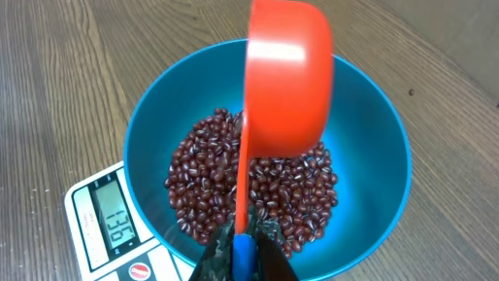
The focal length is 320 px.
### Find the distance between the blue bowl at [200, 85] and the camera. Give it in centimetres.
24.1

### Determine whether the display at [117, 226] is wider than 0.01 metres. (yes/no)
Yes

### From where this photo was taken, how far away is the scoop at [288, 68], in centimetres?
10.2

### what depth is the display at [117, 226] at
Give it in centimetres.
23.7

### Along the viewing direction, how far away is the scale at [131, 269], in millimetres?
219

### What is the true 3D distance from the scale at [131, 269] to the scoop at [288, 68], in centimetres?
19.3

